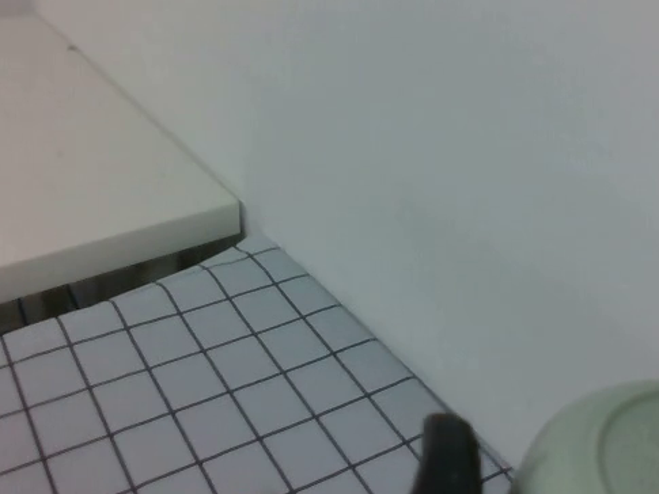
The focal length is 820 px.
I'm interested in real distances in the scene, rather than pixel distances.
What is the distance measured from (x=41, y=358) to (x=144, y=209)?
18.2cm

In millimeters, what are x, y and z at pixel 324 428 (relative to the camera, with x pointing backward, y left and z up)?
(-519, 3, -115)

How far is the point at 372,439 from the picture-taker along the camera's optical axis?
0.510 meters

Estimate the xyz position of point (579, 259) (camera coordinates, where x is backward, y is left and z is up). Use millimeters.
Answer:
(-393, -121, -6)

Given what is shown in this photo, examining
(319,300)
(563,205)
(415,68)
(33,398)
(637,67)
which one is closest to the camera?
(637,67)

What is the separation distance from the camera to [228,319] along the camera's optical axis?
0.610m

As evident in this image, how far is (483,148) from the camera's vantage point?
1.393 ft

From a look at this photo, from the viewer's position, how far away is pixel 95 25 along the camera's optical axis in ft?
2.868

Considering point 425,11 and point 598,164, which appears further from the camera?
point 425,11

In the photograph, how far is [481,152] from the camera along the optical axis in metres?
0.426

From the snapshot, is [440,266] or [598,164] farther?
[440,266]

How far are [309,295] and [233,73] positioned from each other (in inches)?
7.19

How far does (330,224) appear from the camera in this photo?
590mm

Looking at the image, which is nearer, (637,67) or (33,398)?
(637,67)

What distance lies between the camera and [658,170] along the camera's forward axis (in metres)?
0.338

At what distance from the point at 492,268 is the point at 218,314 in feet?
0.797

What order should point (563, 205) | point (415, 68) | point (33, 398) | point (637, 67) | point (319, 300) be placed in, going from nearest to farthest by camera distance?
point (637, 67) < point (563, 205) < point (415, 68) < point (33, 398) < point (319, 300)

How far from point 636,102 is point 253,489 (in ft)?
0.980

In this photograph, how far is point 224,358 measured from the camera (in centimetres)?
57.3

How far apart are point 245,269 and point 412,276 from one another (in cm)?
18.7

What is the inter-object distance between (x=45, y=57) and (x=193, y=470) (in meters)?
0.690

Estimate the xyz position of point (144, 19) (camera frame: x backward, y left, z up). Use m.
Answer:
(-0.762, 0.169, 0.209)

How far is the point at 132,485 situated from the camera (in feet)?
1.576
